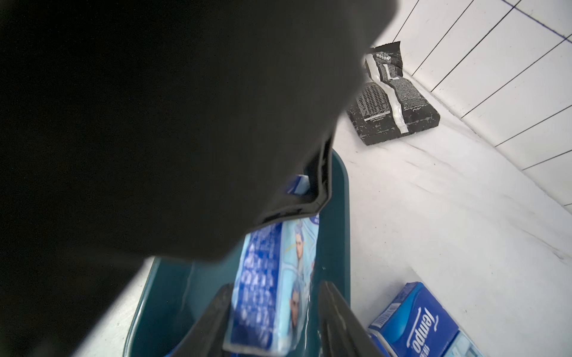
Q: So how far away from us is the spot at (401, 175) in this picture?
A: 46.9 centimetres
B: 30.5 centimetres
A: B: 30.5 centimetres
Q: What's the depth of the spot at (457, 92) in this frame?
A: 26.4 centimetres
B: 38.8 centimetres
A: B: 38.8 centimetres
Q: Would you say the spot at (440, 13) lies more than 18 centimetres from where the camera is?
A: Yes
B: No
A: A: Yes
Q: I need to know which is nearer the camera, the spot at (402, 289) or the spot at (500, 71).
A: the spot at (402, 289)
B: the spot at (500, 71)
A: A: the spot at (402, 289)
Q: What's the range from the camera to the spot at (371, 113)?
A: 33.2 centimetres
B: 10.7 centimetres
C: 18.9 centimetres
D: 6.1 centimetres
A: A: 33.2 centimetres
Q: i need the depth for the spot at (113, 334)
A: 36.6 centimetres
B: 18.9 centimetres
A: B: 18.9 centimetres
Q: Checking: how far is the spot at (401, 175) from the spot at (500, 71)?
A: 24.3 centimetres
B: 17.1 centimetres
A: A: 24.3 centimetres
